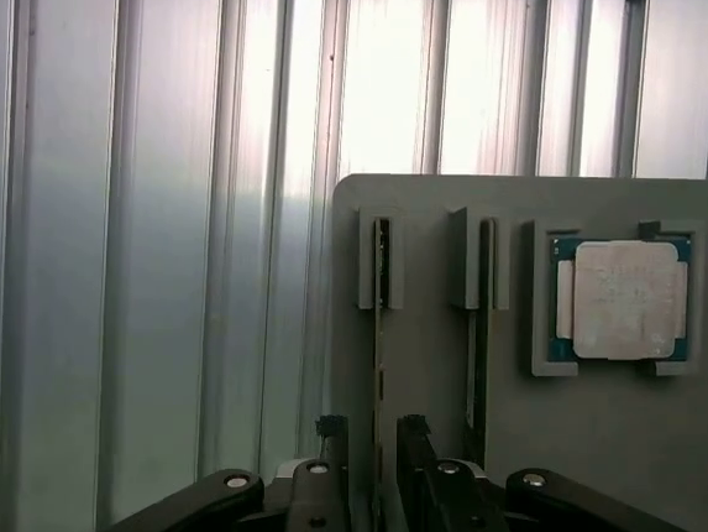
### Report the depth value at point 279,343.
19.2 centimetres.

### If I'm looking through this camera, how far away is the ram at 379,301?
16.8 centimetres.

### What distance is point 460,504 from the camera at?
8.9 centimetres.

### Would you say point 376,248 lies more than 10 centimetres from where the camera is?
Yes.

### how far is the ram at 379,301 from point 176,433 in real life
9.9 centimetres.

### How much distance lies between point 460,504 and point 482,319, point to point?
8.6 centimetres.

